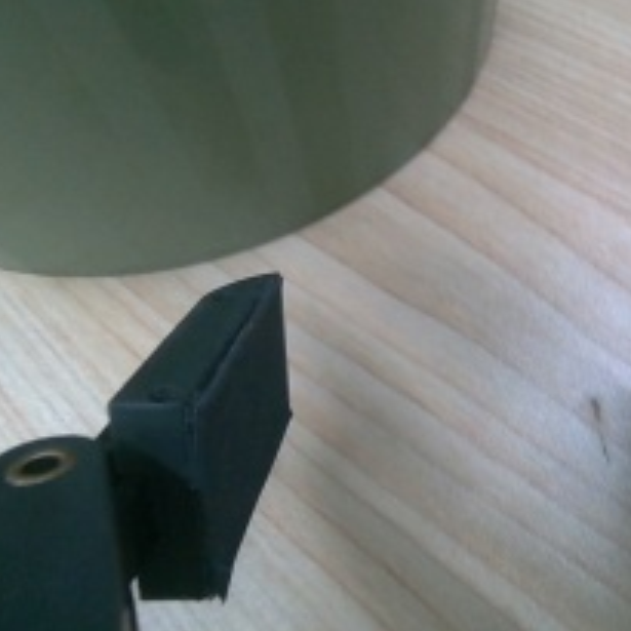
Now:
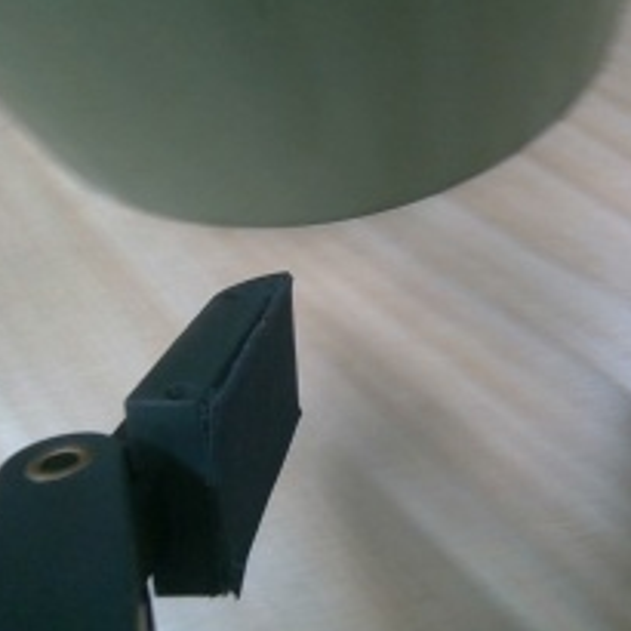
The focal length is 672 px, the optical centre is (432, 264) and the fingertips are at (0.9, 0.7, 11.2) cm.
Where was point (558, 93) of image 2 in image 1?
[430, 120]
